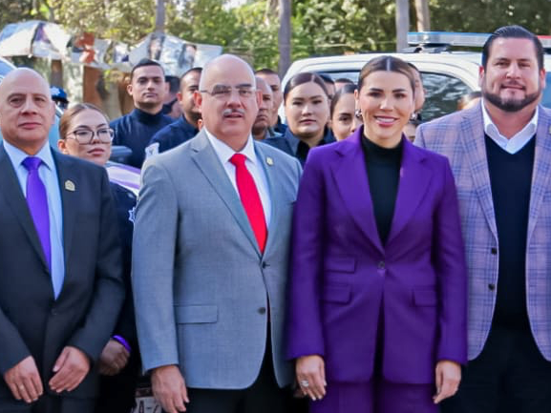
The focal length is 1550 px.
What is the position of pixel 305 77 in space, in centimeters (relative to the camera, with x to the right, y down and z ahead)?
(14, -61, 745)

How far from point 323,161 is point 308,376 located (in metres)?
0.73

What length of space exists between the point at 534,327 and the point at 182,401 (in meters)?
1.25

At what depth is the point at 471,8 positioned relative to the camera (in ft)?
117

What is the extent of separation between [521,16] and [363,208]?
3109 cm

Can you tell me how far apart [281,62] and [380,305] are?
20.5 meters

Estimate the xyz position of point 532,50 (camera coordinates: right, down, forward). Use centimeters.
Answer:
(91, -55, 559)

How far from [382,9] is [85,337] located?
30041mm

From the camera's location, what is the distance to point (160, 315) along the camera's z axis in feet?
17.1

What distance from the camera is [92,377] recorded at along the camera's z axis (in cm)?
530

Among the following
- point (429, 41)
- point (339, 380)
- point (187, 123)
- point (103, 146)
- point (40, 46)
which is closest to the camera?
point (339, 380)

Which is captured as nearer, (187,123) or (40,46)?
(187,123)

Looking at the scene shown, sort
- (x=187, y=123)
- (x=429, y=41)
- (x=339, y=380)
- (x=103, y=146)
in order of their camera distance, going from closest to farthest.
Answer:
1. (x=339, y=380)
2. (x=103, y=146)
3. (x=187, y=123)
4. (x=429, y=41)

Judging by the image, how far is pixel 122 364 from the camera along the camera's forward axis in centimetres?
542

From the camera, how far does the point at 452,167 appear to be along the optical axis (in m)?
5.50

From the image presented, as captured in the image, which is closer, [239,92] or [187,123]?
[239,92]

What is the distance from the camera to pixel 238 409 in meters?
5.43

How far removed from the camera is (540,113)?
5.58m

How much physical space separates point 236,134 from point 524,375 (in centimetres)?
132

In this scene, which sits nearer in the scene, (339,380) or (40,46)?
(339,380)

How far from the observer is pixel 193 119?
336 inches

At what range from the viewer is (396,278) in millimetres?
5215

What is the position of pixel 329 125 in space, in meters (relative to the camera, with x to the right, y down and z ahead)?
(0.27, -0.41, 7.90)
